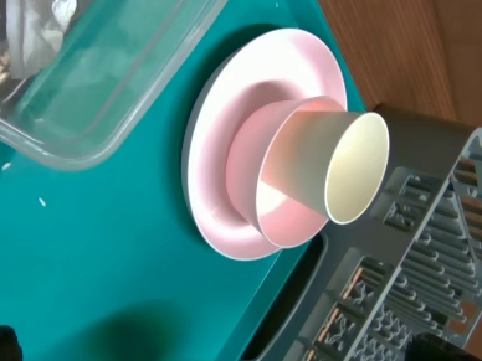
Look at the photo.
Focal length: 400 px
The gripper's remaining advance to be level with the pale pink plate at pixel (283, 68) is 0.252 m.
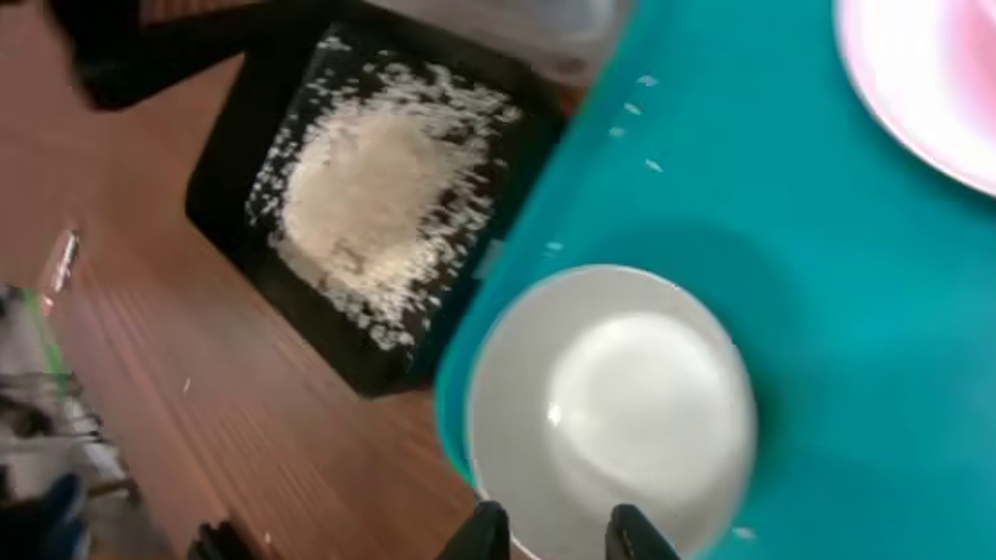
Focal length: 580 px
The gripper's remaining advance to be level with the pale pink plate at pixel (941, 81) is 0.160 m.
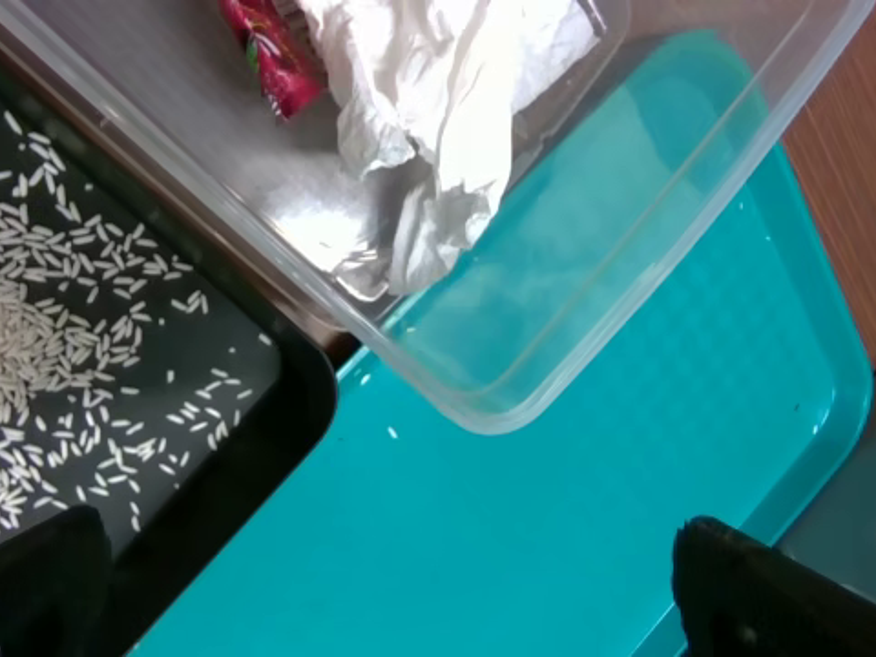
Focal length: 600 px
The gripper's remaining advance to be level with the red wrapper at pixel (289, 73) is 0.101 m.
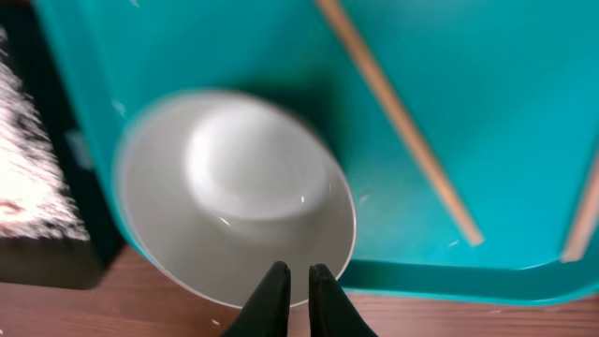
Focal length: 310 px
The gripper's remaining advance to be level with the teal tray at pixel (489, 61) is 0.077 m.
